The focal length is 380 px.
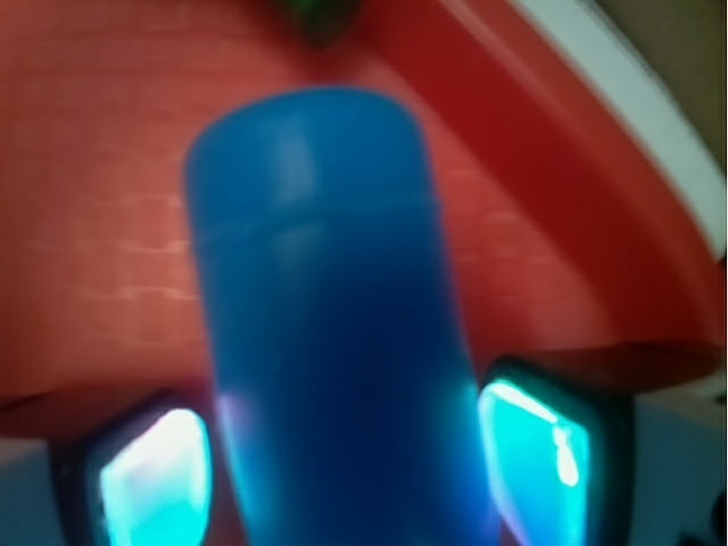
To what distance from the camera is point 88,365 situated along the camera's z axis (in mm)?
85

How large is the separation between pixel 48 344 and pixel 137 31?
0.079m

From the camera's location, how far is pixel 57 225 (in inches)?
3.33

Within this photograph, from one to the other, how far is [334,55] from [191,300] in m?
0.070

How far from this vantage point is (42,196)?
0.084 metres

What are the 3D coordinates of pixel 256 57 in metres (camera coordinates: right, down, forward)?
(-0.022, -0.055, 0.090)

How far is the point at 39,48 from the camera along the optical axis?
8.3 cm

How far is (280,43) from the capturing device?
0.091 metres

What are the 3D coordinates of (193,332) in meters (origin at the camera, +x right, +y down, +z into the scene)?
(-0.036, 0.013, 0.088)

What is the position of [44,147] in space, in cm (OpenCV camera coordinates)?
(-7.2, -3.2, 8.4)

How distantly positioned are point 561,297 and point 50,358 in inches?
4.96

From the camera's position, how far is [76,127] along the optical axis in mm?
85

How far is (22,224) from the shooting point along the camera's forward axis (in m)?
0.083

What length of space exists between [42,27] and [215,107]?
0.050 meters

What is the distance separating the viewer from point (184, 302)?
3.45 inches

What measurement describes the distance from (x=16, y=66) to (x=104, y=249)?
0.174 feet

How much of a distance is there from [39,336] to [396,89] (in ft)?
0.341

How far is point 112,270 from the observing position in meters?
0.086
